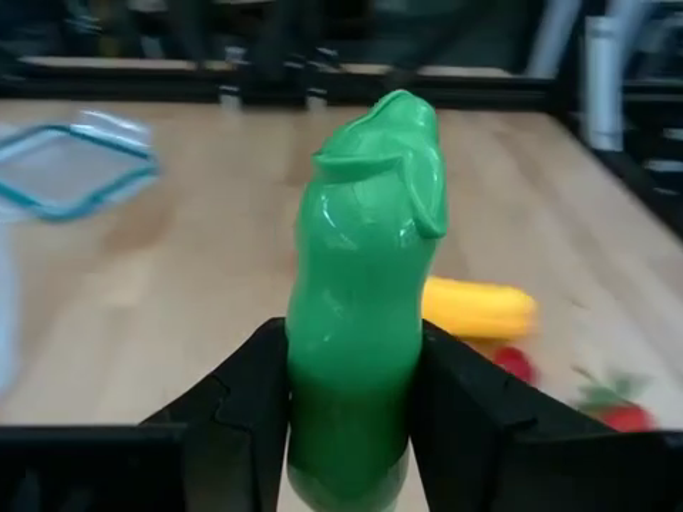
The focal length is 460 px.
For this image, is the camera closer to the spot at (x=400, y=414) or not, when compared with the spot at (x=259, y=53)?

Yes

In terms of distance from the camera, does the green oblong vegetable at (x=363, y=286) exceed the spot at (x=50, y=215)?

No

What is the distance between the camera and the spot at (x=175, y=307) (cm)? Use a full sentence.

The spot at (x=175, y=307) lies at roughly 29.7 centimeters from the camera.

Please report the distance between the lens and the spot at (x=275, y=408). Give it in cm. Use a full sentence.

The range from the camera to the spot at (x=275, y=408) is 7.7 centimeters.

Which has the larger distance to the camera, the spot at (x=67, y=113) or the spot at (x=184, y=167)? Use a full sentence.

Of the spot at (x=67, y=113) and the spot at (x=184, y=167), the more remote from the camera is the spot at (x=67, y=113).

